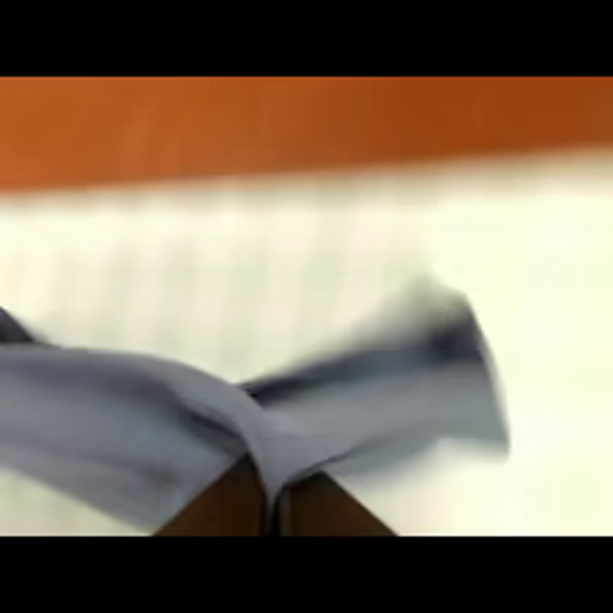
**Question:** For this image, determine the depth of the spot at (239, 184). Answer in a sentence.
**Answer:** That's 0.655 meters.

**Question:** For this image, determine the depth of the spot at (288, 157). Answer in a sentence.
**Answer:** That's 0.601 meters.

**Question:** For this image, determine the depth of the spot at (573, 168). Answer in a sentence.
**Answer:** That's 0.551 meters.

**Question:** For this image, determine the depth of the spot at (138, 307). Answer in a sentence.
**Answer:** That's 0.680 meters.

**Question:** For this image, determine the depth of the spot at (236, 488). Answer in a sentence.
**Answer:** That's 0.157 meters.

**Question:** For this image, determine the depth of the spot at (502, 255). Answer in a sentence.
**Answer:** That's 0.549 meters.

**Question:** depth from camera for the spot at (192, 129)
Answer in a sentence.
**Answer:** The depth is 0.566 meters.

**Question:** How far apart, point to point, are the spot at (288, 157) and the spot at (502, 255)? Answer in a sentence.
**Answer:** It comes to 0.217 meters.

